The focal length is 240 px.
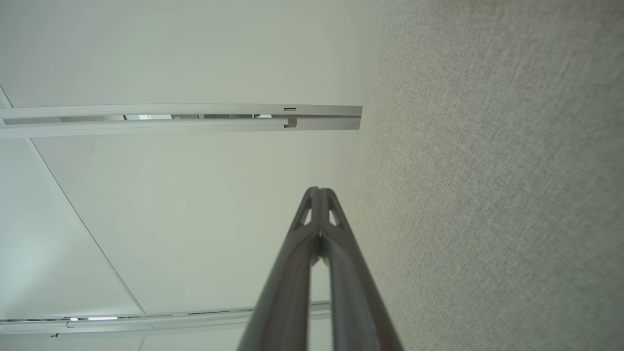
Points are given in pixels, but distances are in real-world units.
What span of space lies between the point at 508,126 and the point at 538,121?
1.8cm

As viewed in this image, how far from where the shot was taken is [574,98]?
10.3cm

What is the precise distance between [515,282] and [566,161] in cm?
7.5

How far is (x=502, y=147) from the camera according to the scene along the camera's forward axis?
0.467ft

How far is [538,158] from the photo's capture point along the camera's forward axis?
0.12 meters

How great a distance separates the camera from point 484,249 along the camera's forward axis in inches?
6.17

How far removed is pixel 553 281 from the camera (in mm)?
113

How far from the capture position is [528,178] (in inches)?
4.97

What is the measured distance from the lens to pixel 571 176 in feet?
0.34

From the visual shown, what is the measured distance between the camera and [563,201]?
0.11 m

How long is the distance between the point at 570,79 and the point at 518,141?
3.7 centimetres

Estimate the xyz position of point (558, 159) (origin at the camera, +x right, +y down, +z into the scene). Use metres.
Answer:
(0.120, -0.007, 0.111)

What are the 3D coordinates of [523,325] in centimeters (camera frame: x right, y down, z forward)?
(12.2, 8.7, 13.0)

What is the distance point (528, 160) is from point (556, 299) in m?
0.07

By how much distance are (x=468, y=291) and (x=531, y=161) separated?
0.346 ft

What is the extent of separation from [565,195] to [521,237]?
0.03m

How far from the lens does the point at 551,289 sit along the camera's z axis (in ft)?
0.38

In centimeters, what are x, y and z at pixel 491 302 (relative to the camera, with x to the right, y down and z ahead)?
(11.8, 8.4, 15.2)
